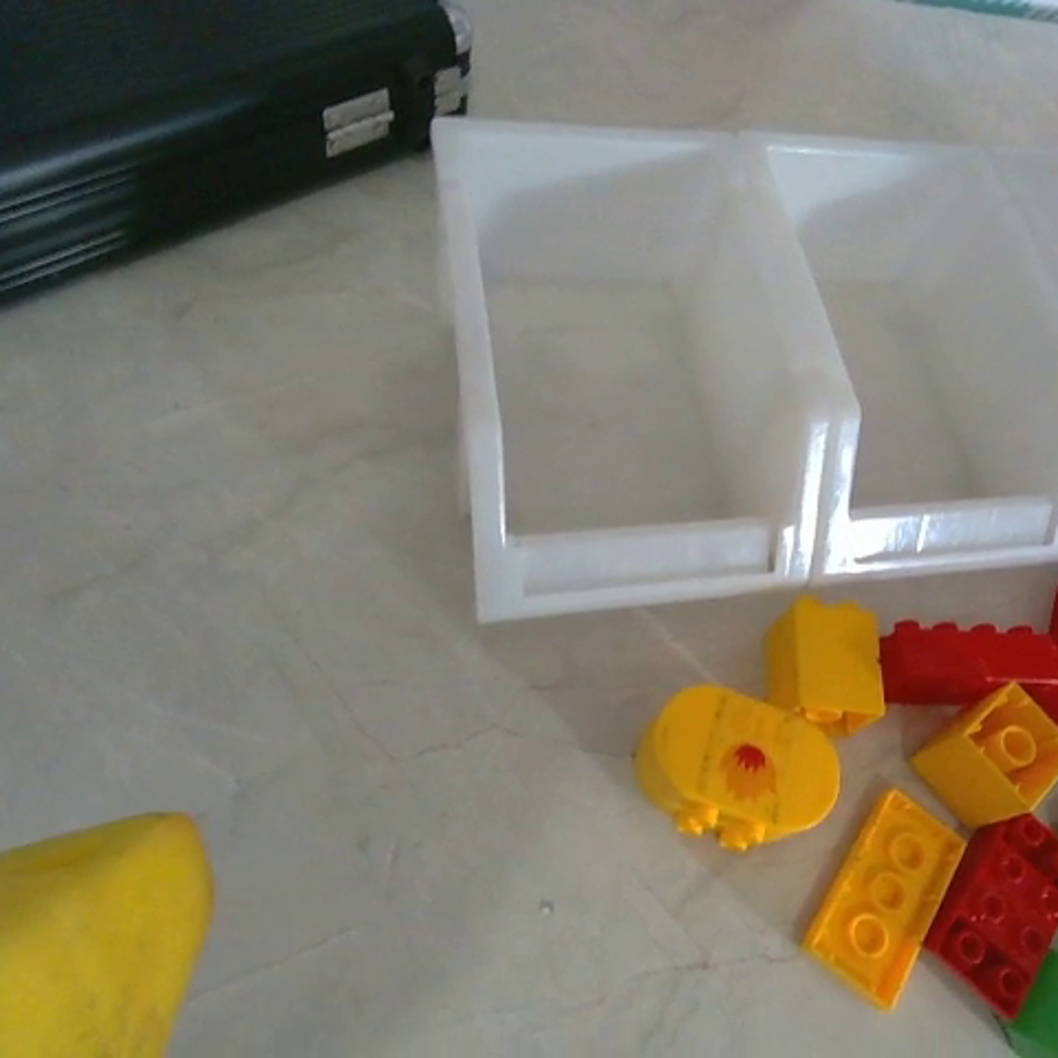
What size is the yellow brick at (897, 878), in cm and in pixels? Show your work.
Physical size ≈ 6.2 cm
Opposite edges: (845, 977), (931, 815)
Size in pixels = √((931 − 845)² + (977 − 815)²) = 183 px
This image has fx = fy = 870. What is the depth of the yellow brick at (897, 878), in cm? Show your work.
Distance = focal length × physical size / size in pixels = 870 × 6.2 / 183 = 29.5 cm
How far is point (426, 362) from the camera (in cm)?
36.1
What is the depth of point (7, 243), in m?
0.302
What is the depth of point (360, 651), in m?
0.299
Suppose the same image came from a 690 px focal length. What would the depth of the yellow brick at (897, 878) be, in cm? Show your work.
Distance = focal length × physical size / size in pixels = 690 × 6.2 / 183 = 23.4 cm
